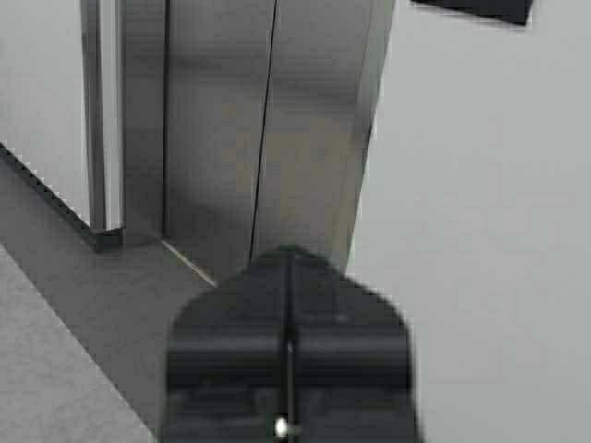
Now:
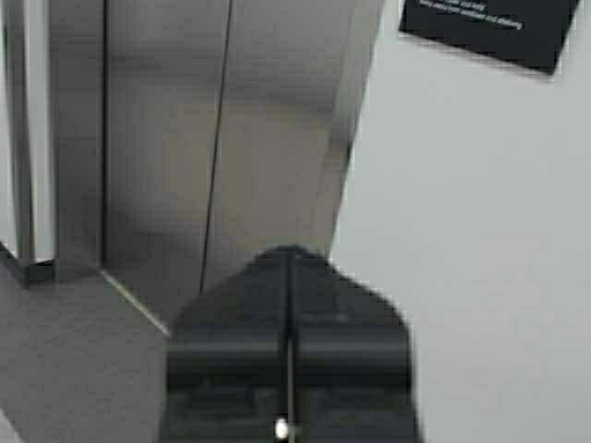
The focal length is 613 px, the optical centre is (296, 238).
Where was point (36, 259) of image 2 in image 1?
[107, 229]
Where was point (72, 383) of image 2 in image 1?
[141, 329]
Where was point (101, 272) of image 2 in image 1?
[161, 241]
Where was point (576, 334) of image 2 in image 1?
[549, 234]
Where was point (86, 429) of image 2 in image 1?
[154, 364]
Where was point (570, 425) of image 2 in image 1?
[547, 310]
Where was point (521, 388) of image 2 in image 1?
[510, 284]
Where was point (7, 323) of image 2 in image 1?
[84, 281]
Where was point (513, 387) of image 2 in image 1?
[504, 284]
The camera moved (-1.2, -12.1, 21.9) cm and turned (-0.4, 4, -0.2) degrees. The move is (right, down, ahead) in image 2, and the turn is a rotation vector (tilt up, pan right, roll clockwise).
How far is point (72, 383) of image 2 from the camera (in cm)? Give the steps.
In image 1: (141, 329)
Lens distortion: small
Corrected for the turn = (141, 329) rotated by (0.4, -4, 0.2) degrees = (94, 326)
Parallax in y = 326 - 383 = -57 px
Pixels from centre = 326 - 238 = 88 px
Depth = (focal length * move down - pixels from centre * move ahead) / parallax = (613 * (-12.1) - 88 * 21.9) / (-57) = (-7417.3 - 1927.2) / (-57) = -9344.5 / (-57) = 163.9 cm
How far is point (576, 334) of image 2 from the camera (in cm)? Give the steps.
In image 1: (549, 234)
Lens distortion: small
Corrected for the turn = (549, 234) rotated by (0.4, -4, 0.2) degrees = (500, 231)
Parallax in y = 231 - 334 = -103 px
Pixels from centre = 231 - 238 = -7 px
Depth = (focal length * move down - pixels from centre * move ahead) / parallax = (613 * (-12.1) - (-7) * 21.9) / (-103) = (-7417.3 - (-153.3)) / (-103) = -7264 / (-103) = 70.5 cm
